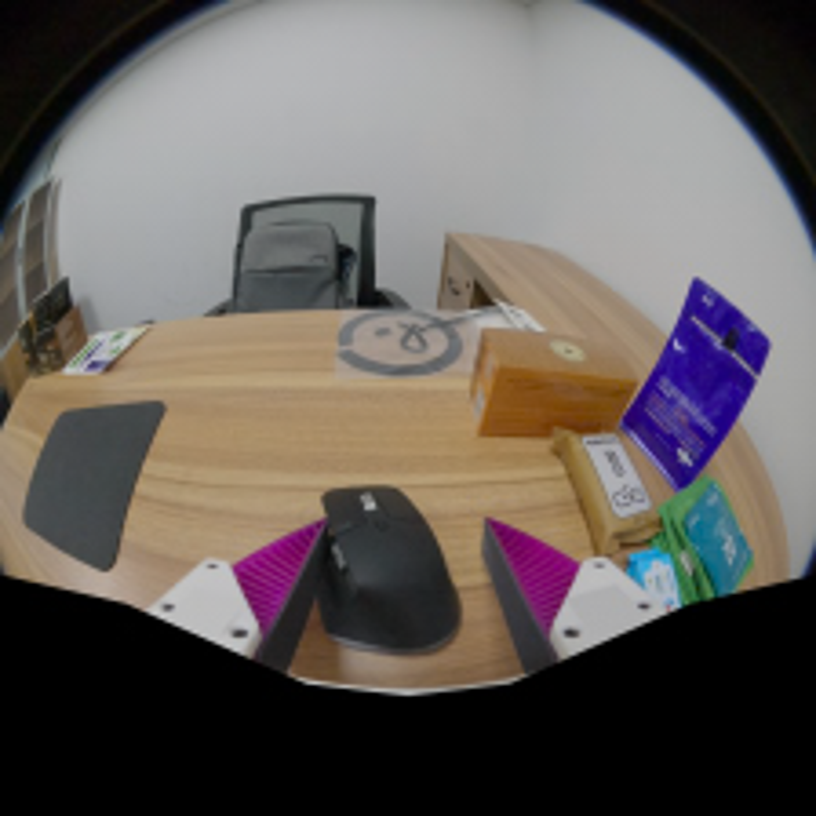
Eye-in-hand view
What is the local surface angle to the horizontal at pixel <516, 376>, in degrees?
86 degrees
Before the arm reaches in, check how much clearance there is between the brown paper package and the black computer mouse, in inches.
4 in
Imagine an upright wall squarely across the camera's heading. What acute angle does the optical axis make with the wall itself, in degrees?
48 degrees
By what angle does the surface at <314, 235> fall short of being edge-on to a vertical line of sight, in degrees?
17 degrees
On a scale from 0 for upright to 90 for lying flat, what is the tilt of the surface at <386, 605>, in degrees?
40 degrees
